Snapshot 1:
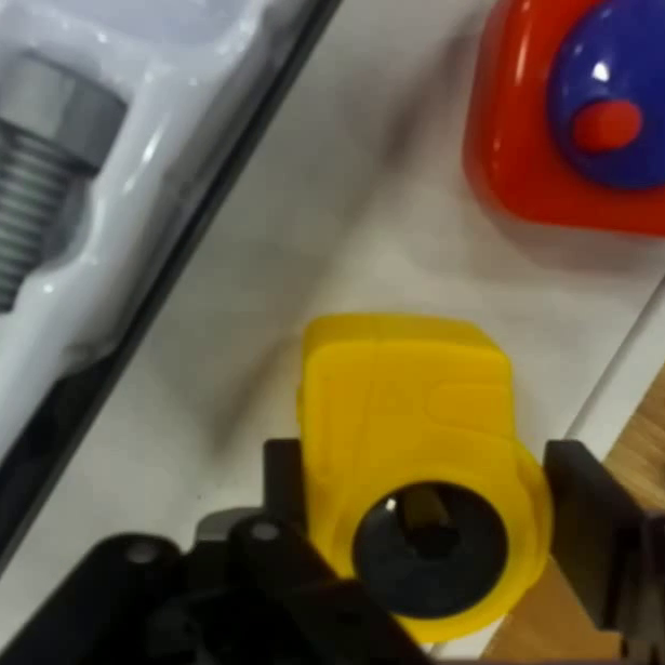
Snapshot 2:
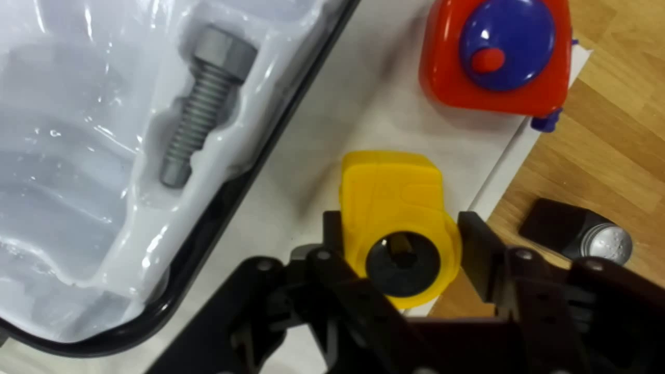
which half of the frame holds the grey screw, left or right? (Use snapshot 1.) left
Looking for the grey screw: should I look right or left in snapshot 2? left
